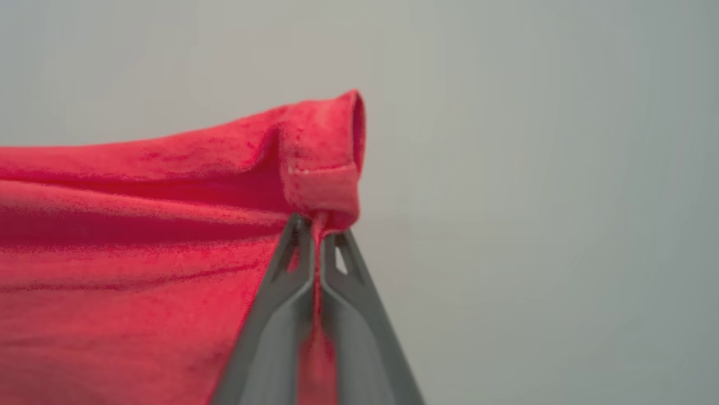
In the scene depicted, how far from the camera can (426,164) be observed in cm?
40.7

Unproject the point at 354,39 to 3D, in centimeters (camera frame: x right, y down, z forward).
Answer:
(-0.4, -15.8, 38.7)

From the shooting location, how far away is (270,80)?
399 millimetres

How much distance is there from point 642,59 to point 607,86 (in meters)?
0.04

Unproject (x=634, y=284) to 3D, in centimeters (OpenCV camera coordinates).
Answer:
(25.6, 7.6, 41.5)

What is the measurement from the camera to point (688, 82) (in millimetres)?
401

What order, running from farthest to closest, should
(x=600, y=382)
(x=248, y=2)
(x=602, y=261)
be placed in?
(x=600, y=382)
(x=602, y=261)
(x=248, y=2)

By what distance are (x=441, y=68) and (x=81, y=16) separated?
1.190 feet

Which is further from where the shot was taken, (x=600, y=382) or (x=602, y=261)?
(x=600, y=382)

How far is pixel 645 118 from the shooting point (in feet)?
1.34

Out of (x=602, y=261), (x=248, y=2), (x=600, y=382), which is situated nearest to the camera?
(x=248, y=2)

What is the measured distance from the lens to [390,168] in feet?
1.33

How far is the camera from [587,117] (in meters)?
0.41

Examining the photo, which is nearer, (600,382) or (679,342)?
(679,342)

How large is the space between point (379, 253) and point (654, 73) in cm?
30.1

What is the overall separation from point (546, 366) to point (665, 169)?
0.23 m

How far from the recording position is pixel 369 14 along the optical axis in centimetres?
38.3

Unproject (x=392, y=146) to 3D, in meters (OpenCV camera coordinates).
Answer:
(0.032, -0.056, 0.408)

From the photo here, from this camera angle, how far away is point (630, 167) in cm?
41.4

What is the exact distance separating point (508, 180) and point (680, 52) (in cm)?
19.1

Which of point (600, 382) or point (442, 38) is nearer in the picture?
point (442, 38)

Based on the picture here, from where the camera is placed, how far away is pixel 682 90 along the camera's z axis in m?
0.40

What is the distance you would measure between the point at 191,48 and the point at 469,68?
10.77 inches
